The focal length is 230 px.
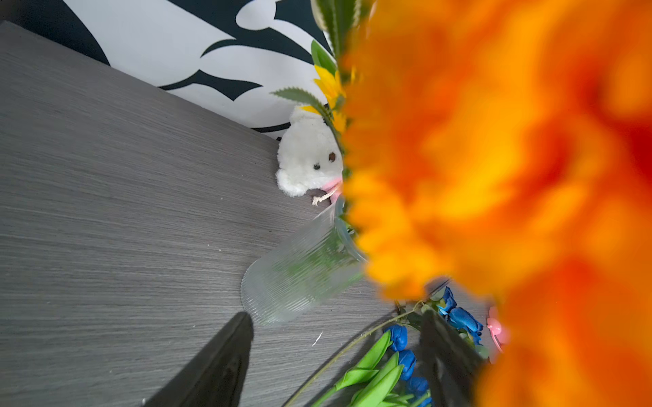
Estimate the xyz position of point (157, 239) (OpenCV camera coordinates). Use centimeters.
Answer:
(-20.2, 4.7, 26.3)

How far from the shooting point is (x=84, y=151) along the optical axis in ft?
0.86

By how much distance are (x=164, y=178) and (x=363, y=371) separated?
0.37 metres

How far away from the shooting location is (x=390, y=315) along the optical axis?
0.42 metres

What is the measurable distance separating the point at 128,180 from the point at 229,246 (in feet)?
0.46

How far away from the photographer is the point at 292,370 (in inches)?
10.98

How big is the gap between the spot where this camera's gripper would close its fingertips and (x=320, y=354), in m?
0.26

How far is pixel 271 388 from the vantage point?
10.13 inches

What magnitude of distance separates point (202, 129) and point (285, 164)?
0.14 meters

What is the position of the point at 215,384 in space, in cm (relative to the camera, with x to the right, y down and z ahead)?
(-3.7, 5.6, 7.2)

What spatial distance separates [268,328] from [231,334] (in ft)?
0.78

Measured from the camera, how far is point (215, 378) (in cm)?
7.0

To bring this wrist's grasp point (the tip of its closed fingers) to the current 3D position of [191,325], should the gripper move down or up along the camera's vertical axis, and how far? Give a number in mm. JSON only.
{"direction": "down", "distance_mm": 79}

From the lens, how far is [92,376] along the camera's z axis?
18.9cm

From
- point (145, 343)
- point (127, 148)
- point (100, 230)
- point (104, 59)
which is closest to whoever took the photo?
point (145, 343)

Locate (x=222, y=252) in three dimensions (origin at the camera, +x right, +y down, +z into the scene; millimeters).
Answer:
(-143, 69, 298)

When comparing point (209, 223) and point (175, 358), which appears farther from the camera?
point (209, 223)

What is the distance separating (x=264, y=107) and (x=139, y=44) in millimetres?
186

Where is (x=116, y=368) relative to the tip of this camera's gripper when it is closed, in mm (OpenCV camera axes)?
(-188, 91, 103)

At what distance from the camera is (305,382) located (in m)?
0.28

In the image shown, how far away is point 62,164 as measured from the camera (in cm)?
24.5

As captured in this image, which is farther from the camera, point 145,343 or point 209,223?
point 209,223

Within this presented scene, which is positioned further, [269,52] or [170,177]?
[269,52]

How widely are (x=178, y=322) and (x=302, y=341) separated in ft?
0.49

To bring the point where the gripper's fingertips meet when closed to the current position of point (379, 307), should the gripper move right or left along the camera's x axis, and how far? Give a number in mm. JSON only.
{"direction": "right", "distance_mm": 85}

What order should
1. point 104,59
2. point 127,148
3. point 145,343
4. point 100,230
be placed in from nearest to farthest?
point 145,343
point 100,230
point 127,148
point 104,59

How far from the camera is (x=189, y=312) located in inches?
9.73
